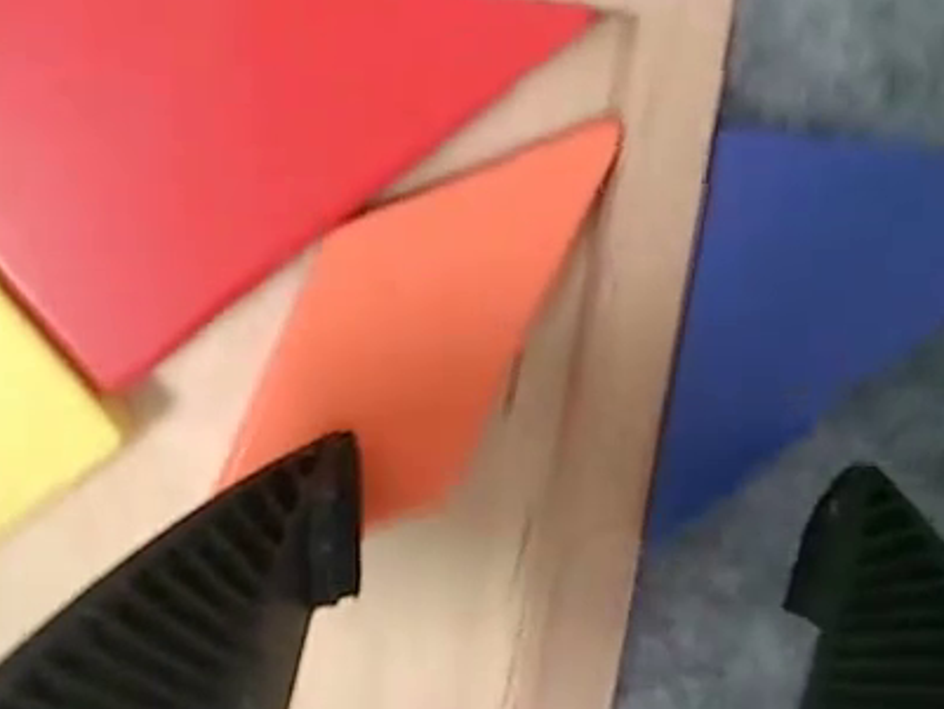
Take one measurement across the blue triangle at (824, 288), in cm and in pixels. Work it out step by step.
Actual size ≈ 3.3 cm
Edges: (716, 149), (885, 367)
Size in the image = √((885 − 716)² + (367 − 149)²) = 276 px
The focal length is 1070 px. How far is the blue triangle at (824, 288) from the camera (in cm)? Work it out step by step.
Depth = focal length × actual size / size in the image = 1070 × 3.3 / 276 = 12.8 cm
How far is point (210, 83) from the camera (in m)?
0.116
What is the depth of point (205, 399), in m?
0.132
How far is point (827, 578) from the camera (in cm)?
10.7
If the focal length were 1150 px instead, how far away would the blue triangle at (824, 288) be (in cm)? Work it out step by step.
Depth = focal length × actual size / size in the image = 1150 × 3.3 / 276 = 13.8 cm
